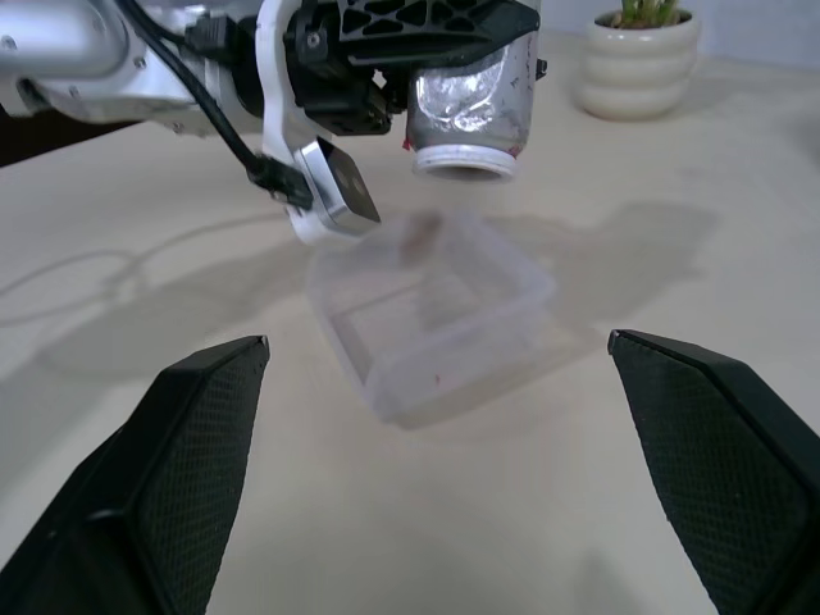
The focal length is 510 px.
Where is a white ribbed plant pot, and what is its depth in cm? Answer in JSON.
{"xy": [636, 73], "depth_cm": 48.0}
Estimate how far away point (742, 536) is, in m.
0.065
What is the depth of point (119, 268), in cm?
40.3
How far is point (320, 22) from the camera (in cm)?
20.2
